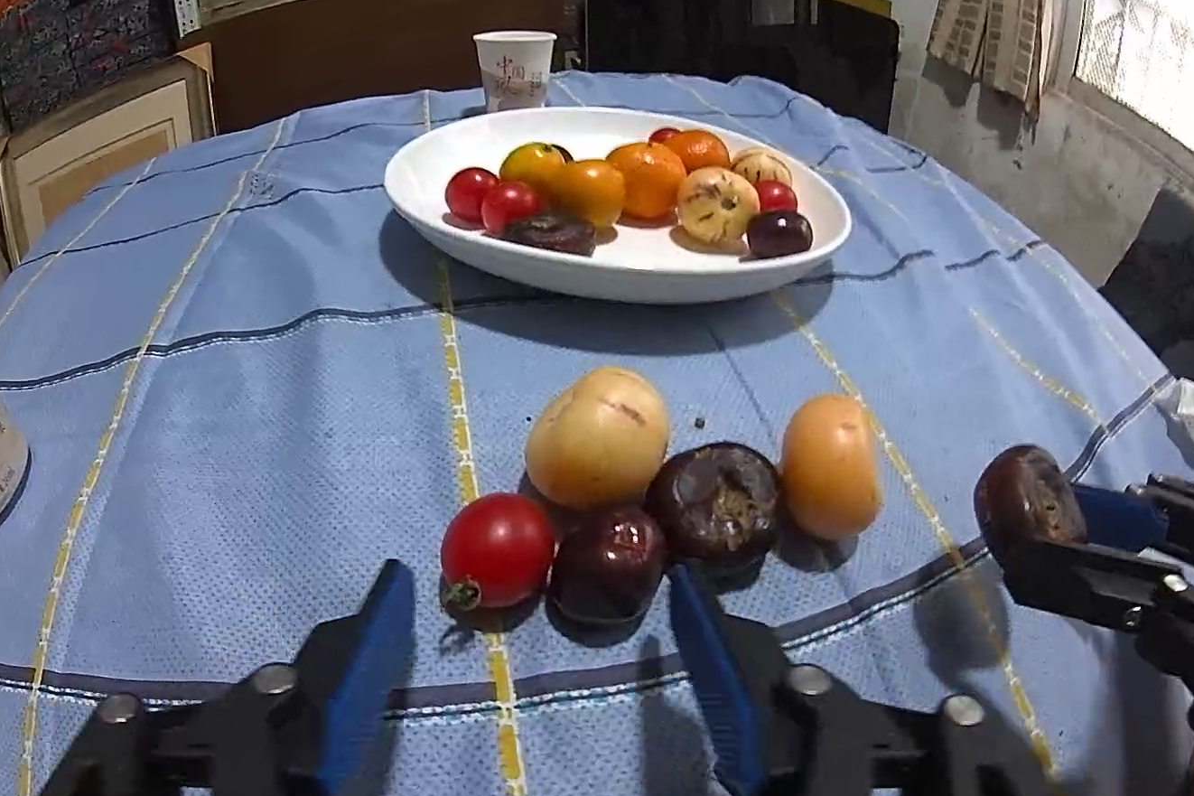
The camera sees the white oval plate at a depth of 19.0 cm.
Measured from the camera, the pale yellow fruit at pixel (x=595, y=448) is 13.8 cm away.
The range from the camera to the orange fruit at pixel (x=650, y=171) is 25.8 cm.
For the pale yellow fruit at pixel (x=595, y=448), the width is 3.4 cm.
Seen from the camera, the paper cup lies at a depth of 39.5 cm.
